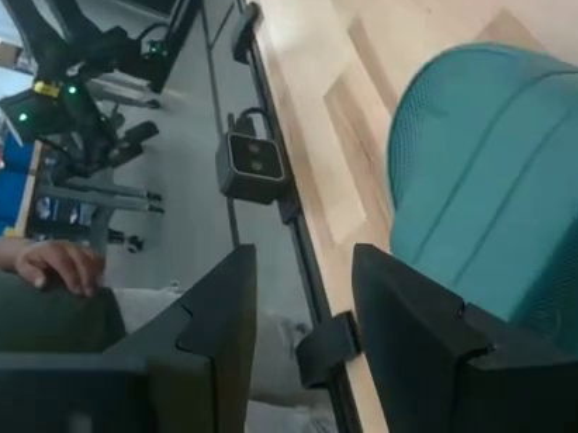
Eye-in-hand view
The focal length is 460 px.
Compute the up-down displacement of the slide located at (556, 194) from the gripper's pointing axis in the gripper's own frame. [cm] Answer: up: 1.1
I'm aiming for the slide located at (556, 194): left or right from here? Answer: right
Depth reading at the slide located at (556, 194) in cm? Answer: 11.8
